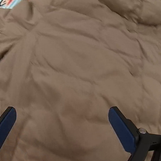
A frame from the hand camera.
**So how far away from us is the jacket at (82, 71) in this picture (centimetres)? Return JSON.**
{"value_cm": 15.9}

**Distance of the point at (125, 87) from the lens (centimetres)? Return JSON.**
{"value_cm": 16.1}

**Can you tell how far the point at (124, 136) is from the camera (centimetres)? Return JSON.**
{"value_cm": 8.1}

